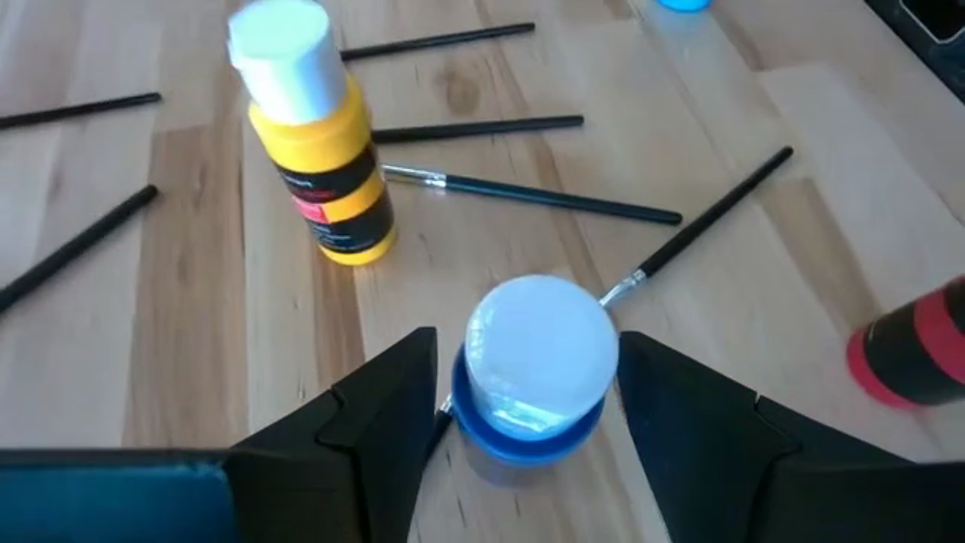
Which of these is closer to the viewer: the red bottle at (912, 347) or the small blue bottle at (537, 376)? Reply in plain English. Of the red bottle at (912, 347) and the small blue bottle at (537, 376), nearest the camera position is the small blue bottle.
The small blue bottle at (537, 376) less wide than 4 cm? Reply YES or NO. YES
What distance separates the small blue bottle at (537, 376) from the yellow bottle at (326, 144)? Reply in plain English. From the small blue bottle at (537, 376) to the yellow bottle at (326, 144) it is 9.7 cm.
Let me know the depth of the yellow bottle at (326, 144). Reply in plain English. The yellow bottle at (326, 144) is at a depth of 14.1 cm.
